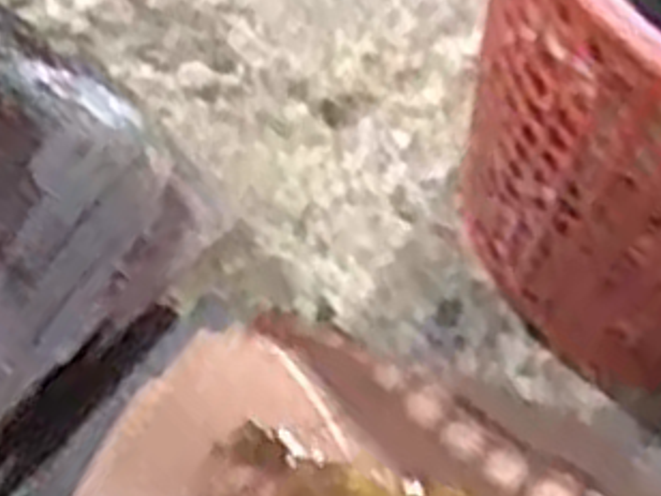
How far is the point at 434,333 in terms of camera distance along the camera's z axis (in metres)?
0.71

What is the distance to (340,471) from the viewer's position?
49.5 centimetres

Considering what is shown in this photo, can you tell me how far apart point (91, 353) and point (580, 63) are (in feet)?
0.75

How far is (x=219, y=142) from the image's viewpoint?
73.9 centimetres

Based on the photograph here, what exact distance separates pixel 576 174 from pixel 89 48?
265 millimetres

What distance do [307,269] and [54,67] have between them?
14.6cm

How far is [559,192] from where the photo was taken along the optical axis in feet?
1.96

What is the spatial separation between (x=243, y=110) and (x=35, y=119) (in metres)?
0.12

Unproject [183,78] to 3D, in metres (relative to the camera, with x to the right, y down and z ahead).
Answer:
(-0.070, -0.081, 0.751)

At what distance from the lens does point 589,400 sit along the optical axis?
696 millimetres

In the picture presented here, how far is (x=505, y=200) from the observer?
64.8 cm

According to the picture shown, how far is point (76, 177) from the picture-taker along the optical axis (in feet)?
2.14

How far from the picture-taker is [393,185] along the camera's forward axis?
2.431 ft

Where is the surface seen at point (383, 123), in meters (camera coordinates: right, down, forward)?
(0.024, -0.058, 0.756)

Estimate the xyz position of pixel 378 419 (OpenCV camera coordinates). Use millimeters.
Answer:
(15, 55, 510)

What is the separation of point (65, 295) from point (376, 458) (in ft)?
0.60

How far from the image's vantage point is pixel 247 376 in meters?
0.51
